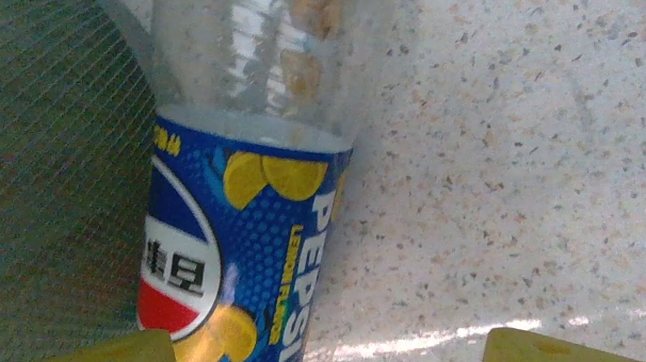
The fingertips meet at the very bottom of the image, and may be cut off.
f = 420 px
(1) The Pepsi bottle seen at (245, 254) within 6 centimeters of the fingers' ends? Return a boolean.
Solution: True
